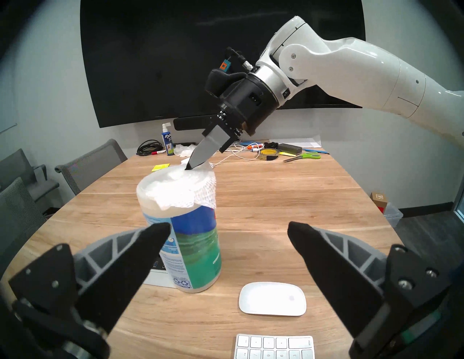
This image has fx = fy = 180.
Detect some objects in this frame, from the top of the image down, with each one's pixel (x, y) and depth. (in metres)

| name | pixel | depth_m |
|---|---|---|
| black television | [144, 60] | 0.890 |
| blue spray bottle | [166, 135] | 1.006 |
| black coiled cable | [146, 148] | 1.193 |
| yellow tape roll | [268, 154] | 0.844 |
| green scissors | [311, 155] | 0.839 |
| gray office chair | [79, 173] | 0.760 |
| wipes canister | [184, 199] | 0.200 |
| small cardboard box | [380, 200] | 1.160 |
| white computer mouse | [270, 298] | 0.271 |

